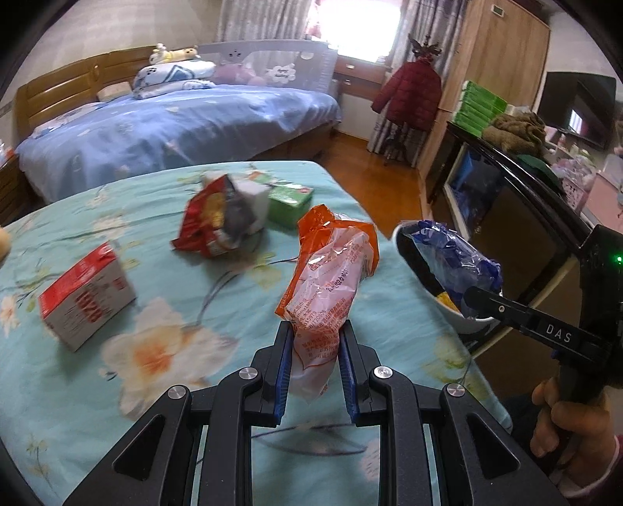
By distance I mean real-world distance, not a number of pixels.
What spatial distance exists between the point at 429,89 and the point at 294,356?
7.461 ft

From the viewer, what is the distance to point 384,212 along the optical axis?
4.402 ft

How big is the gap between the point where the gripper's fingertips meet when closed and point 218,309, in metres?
0.090

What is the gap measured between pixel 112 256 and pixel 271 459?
0.580 ft

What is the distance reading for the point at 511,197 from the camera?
0.448m

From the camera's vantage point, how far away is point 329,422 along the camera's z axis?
0.437 feet

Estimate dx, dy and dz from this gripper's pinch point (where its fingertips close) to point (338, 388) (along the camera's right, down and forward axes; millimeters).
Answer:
(16, 48, 21)

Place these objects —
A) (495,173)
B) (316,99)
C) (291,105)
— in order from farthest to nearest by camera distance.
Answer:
(316,99)
(291,105)
(495,173)

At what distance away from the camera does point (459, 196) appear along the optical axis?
0.903 meters

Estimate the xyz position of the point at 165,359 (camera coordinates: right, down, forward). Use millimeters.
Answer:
(-106, 65, 137)

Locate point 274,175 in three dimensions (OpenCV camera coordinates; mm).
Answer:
(-63, -141, 345)

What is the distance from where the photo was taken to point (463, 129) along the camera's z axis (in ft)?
2.923

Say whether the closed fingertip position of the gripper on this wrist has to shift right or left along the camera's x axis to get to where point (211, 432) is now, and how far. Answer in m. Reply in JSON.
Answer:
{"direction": "left", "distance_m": 0.027}

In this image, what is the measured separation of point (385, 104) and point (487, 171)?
1406 mm

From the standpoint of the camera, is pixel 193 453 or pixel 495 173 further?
pixel 495 173

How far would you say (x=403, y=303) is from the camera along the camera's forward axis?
220 millimetres

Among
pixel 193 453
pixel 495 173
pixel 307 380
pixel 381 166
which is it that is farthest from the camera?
pixel 381 166

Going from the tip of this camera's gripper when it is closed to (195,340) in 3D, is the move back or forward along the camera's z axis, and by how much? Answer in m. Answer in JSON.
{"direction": "forward", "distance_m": 0.024}

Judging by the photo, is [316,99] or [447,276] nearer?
[447,276]

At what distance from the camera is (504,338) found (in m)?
0.388

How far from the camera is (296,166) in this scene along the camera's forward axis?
1.258 feet

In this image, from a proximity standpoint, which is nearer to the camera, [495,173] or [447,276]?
[447,276]

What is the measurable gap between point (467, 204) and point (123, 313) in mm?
1038

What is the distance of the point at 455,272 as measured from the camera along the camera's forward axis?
192mm

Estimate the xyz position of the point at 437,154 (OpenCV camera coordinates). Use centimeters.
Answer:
(82.8, -77.0, 135.6)

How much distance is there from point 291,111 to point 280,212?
94.4cm

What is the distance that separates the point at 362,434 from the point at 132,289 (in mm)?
206
